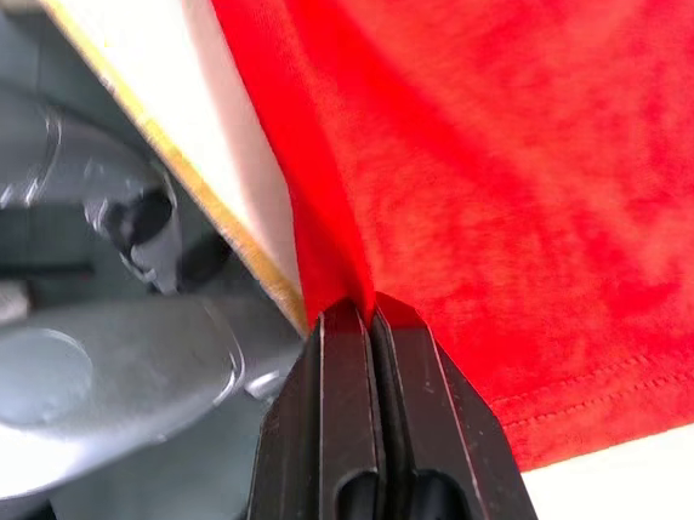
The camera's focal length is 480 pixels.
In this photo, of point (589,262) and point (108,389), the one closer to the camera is point (589,262).
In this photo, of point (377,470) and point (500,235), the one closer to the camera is point (377,470).
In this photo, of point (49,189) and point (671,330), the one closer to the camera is point (671,330).
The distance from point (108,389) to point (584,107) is 262 mm.
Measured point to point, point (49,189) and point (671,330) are 466 mm apart.
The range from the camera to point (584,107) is 129 mm.
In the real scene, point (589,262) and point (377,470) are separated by 83 mm, point to point.
